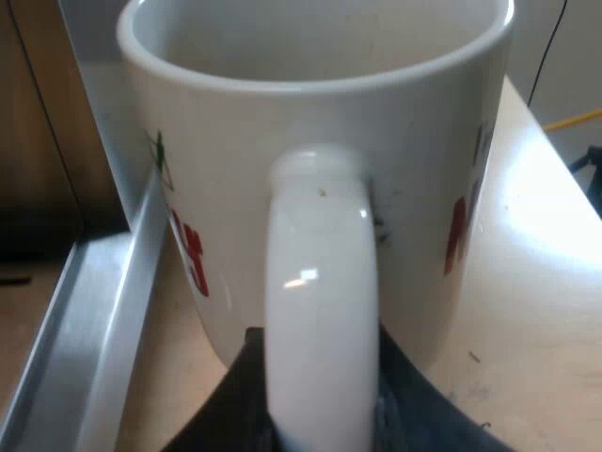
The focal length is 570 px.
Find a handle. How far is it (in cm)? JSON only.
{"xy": [320, 301], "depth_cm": 8.4}
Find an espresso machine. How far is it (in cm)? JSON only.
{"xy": [93, 311], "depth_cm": 23.3}
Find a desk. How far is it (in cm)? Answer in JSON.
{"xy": [537, 282], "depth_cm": 31.6}
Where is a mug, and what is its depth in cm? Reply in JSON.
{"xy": [320, 141], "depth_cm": 10.4}
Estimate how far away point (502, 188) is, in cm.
38.1
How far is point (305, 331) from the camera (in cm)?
8.3
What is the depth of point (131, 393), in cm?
26.6
